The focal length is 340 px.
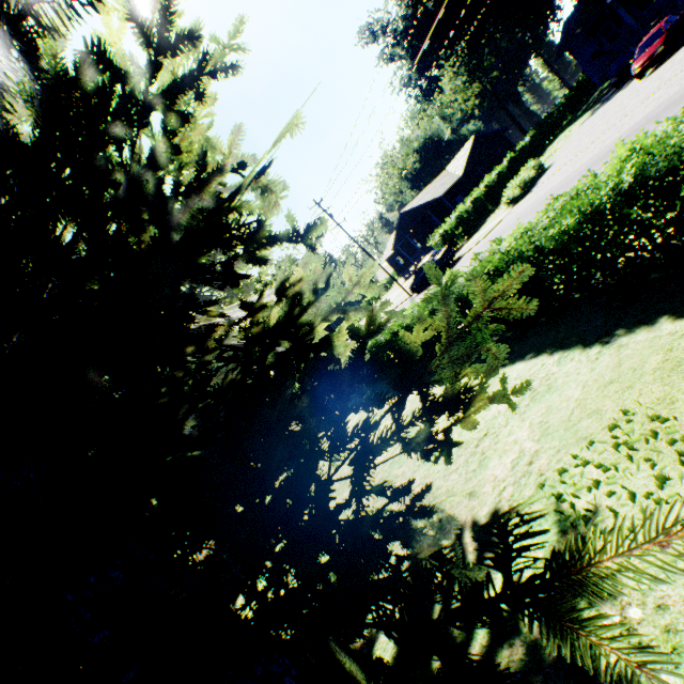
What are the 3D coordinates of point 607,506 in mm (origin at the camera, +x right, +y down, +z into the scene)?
(2483, 1534, 3197)

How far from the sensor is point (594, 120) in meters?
23.5

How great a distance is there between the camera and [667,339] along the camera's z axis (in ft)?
13.9

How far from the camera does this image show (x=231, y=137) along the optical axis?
6027 mm

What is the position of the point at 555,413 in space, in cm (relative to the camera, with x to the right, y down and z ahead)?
(300, 100, 481)

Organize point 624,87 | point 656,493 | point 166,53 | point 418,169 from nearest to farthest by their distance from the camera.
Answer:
point 656,493
point 166,53
point 624,87
point 418,169

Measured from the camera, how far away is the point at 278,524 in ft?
11.2

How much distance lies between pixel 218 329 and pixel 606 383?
527 centimetres

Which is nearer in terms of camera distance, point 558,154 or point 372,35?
point 558,154

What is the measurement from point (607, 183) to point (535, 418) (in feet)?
12.5

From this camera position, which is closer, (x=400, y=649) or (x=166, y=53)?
(x=166, y=53)

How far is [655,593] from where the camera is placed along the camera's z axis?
2531 mm

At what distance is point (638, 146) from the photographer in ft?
15.0

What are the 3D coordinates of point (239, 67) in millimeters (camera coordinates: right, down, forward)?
(-958, -2574, 3211)

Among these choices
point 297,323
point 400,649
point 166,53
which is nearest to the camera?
point 166,53

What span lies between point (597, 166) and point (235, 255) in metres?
15.8

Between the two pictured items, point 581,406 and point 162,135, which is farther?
point 581,406

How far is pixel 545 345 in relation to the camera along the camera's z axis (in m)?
6.37

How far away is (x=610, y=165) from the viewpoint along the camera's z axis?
517 centimetres

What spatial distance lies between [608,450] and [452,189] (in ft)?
138

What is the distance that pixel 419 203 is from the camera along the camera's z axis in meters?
37.6

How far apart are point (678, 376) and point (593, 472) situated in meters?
1.42

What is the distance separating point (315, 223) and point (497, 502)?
4.10 m
